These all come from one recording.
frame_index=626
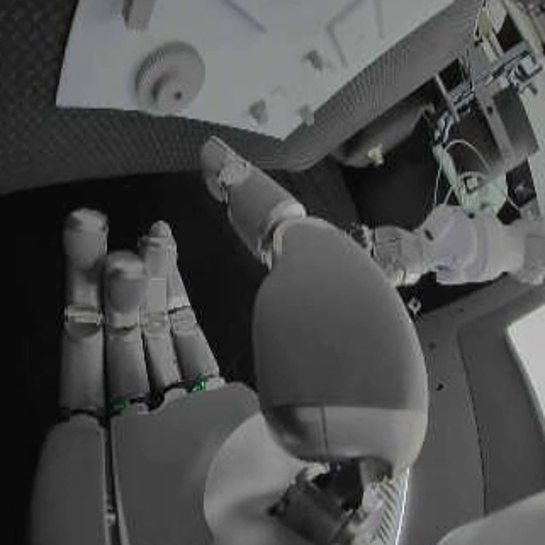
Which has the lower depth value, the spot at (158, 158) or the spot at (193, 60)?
the spot at (193, 60)
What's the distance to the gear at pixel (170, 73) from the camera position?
0.134 m
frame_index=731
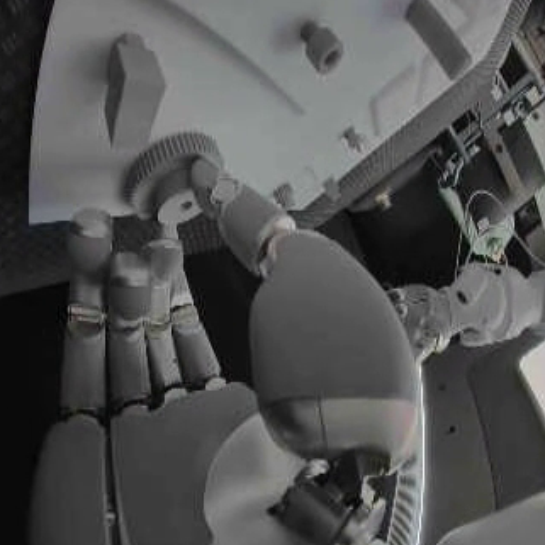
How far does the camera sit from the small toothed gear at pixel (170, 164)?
0.101 m
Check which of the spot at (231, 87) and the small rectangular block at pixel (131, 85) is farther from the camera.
the spot at (231, 87)
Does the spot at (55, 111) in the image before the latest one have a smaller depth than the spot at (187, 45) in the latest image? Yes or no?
no
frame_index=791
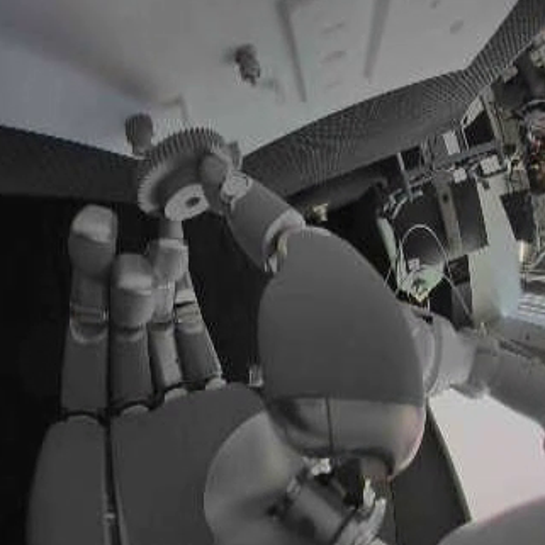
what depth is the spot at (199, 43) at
0.100 m
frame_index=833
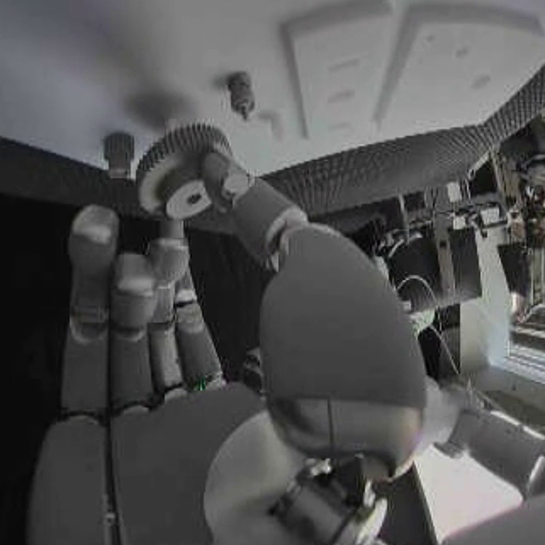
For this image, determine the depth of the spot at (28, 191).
0.124 m
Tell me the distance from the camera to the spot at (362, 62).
0.104 m
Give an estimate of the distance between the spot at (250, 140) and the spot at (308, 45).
0.100 m
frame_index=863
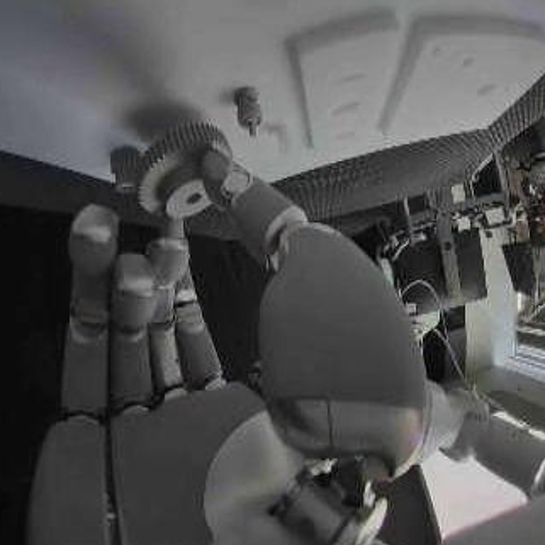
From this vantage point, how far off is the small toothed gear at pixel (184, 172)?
0.104 m
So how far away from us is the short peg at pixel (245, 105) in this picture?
0.109 m
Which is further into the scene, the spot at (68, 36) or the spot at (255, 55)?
the spot at (255, 55)
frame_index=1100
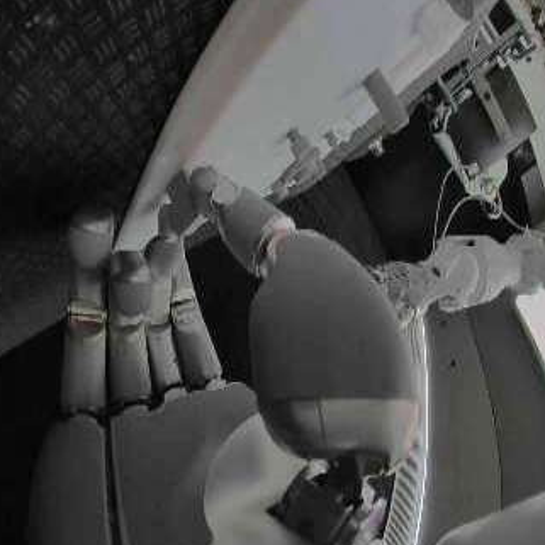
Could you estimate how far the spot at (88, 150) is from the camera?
0.060 m
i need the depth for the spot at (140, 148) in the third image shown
0.136 m
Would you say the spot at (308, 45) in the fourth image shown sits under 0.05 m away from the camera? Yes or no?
no
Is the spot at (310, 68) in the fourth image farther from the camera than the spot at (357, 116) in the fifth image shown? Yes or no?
no
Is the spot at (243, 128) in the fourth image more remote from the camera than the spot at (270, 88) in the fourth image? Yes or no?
yes
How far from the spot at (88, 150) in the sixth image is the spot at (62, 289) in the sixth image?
0.125 m
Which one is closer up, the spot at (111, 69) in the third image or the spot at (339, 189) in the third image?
the spot at (111, 69) in the third image
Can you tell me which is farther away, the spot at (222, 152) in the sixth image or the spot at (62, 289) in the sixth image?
the spot at (62, 289) in the sixth image
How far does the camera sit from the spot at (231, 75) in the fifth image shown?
0.097 m
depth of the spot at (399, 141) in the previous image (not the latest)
0.211 m
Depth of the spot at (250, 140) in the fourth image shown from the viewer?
0.181 m
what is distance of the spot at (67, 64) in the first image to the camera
0.078 m
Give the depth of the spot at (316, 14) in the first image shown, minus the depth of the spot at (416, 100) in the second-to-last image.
0.032 m
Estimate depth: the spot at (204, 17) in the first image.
0.119 m
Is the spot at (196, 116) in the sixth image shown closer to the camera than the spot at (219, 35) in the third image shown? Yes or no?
yes
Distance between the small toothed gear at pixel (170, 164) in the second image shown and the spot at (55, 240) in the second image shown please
0.093 m
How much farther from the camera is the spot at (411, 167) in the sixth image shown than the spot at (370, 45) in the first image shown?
2.013 m
